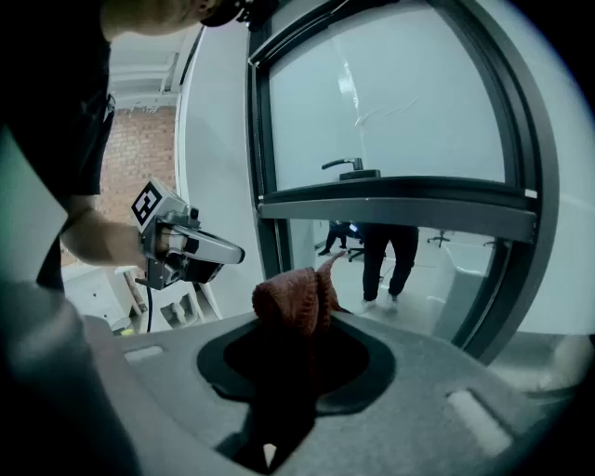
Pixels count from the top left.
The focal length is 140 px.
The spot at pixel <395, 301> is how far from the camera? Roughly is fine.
approx. 45 inches

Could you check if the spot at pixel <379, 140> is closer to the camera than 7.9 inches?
nope

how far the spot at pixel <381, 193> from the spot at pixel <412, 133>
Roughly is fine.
approx. 8 inches

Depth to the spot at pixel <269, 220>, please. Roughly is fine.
approx. 27 inches

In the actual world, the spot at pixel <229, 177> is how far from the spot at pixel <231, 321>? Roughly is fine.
approx. 24 inches

